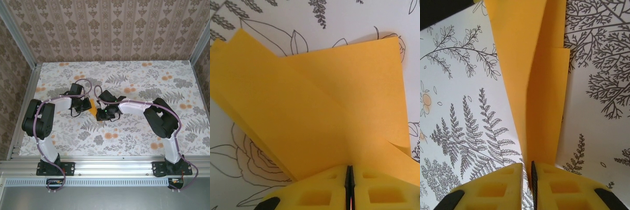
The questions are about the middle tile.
Which way is the folded orange-yellow paper located at (x=334, y=105) from the fingertips, left or right, and how far in centimetres?
=> left: 0.7
State the up/down offset of the folded orange-yellow paper located at (x=334, y=105) from the gripper's pointing line in the gripper's frame. Report lengths in centimetres.
=> up: 3.3
